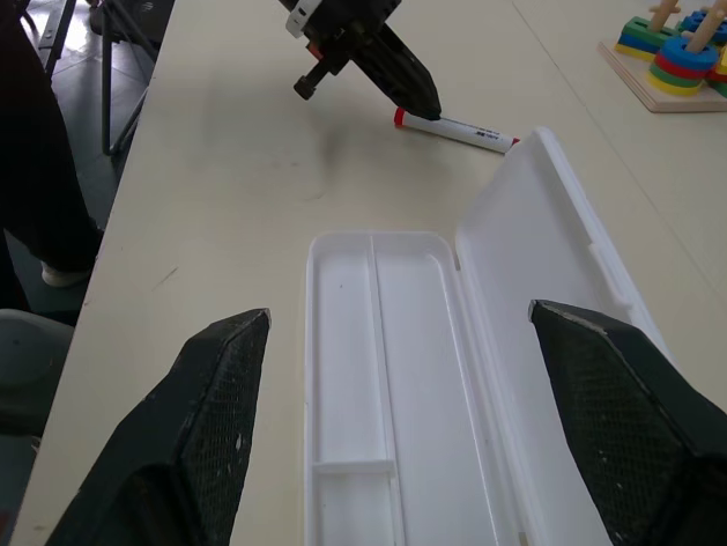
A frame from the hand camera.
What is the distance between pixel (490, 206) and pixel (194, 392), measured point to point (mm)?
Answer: 223 mm
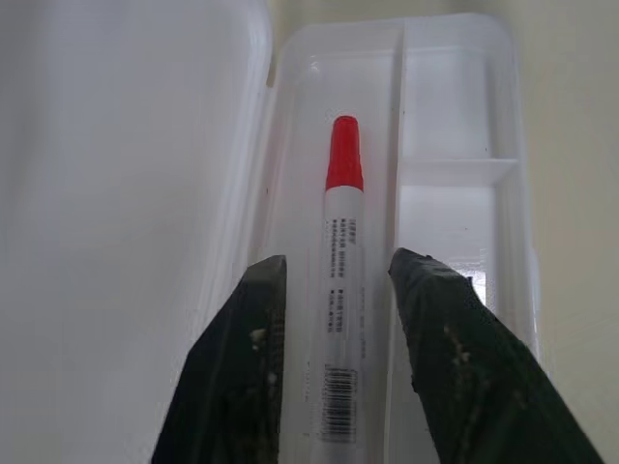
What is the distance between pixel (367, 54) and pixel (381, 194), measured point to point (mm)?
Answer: 69 mm
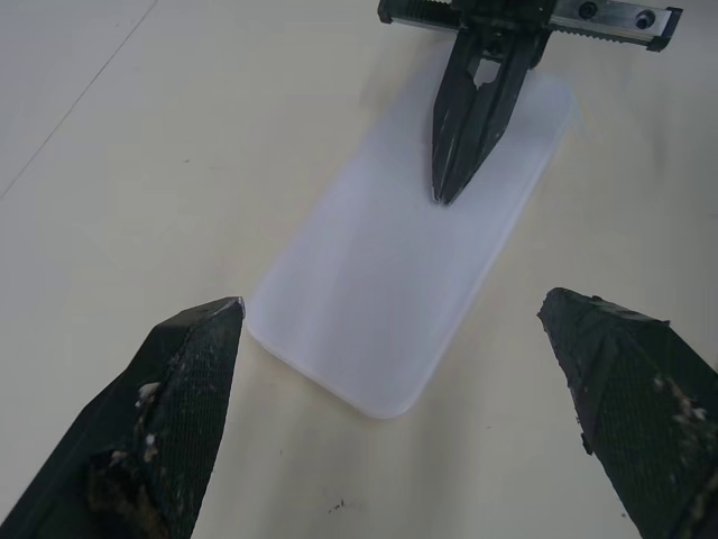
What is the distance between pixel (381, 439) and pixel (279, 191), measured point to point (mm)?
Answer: 142 mm
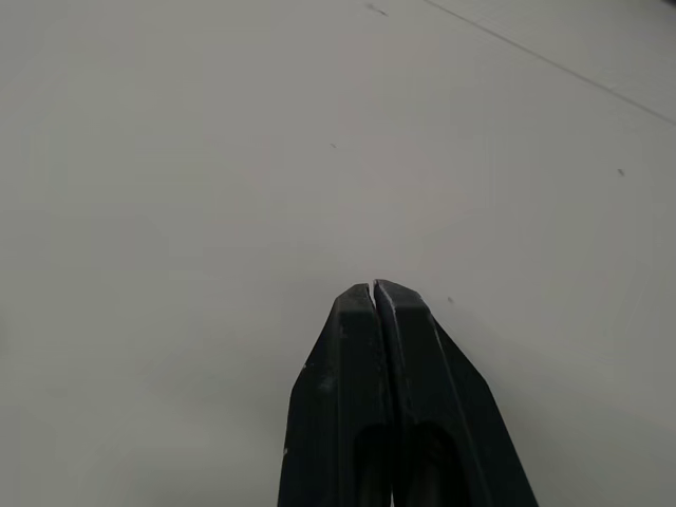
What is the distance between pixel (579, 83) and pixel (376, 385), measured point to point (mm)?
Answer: 226 mm
